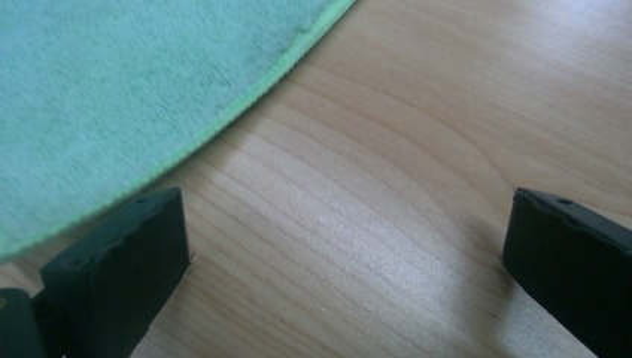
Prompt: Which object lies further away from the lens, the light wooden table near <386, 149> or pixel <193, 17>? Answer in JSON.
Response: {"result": "pixel <193, 17>"}

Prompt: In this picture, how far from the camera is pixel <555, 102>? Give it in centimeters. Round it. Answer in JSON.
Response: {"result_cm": 12}

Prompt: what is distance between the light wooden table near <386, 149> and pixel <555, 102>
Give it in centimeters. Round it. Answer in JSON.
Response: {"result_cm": 7}

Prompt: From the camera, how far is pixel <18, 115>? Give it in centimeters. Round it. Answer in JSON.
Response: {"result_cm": 12}

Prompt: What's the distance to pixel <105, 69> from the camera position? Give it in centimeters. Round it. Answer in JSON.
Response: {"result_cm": 13}

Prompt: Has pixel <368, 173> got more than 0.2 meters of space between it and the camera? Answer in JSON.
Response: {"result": false}

